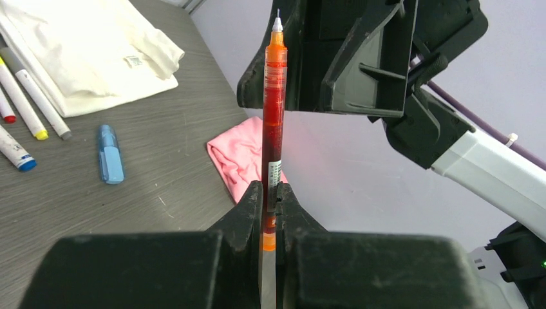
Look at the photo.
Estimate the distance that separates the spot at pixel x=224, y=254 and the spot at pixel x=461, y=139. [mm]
284 millimeters.
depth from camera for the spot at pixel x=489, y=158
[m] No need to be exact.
0.26 meters.
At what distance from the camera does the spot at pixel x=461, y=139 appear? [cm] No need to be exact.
25 centimeters.
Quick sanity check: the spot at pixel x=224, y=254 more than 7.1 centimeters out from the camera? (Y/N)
N.
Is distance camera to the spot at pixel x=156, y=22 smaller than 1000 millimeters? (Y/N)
Y.
